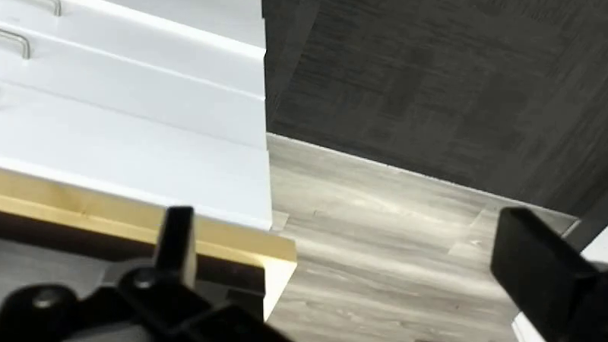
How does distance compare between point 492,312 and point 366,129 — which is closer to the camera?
point 366,129

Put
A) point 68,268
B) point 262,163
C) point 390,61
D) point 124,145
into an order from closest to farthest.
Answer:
point 68,268 < point 124,145 < point 262,163 < point 390,61

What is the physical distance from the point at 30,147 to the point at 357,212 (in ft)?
4.28

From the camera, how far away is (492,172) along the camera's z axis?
173.0cm

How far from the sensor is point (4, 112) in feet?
1.94

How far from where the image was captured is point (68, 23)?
811mm

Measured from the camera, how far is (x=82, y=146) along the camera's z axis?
59.8 centimetres

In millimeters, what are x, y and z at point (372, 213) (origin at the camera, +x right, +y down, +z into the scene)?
(209, 133, 1785)

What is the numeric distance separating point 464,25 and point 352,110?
1.138 feet

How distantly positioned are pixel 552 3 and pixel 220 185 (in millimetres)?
1118

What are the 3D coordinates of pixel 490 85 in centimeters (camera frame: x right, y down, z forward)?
(48.8, -22.7, 154.3)

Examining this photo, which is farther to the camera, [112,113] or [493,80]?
[493,80]

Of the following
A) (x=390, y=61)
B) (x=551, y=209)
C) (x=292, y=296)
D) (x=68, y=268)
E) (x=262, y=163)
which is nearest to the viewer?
(x=68, y=268)

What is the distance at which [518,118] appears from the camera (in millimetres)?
1618

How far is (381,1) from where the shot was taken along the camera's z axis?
136.2cm

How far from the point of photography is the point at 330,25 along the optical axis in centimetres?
138.2

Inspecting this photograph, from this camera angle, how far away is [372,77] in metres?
1.49

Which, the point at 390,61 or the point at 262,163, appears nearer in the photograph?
the point at 262,163

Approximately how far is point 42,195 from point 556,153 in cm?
153.8

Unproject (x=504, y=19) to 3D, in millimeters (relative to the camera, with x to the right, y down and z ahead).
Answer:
(484, -371, 1428)

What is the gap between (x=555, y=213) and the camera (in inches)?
72.78

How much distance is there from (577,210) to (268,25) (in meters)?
1.16

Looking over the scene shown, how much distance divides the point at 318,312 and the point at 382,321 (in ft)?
0.85
